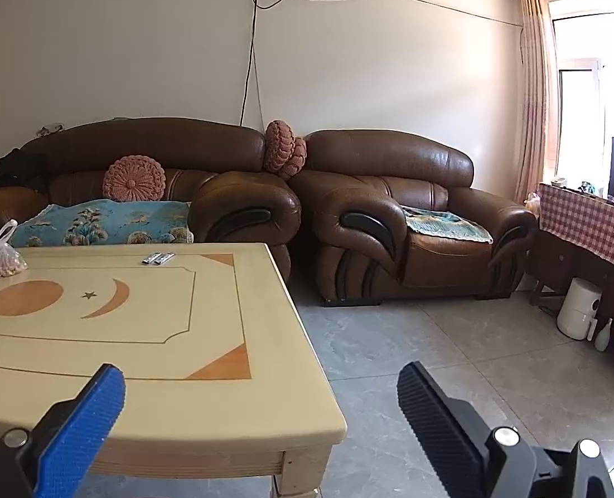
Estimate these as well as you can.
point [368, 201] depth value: 157 centimeters
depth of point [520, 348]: 144 centimeters
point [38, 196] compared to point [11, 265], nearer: point [11, 265]
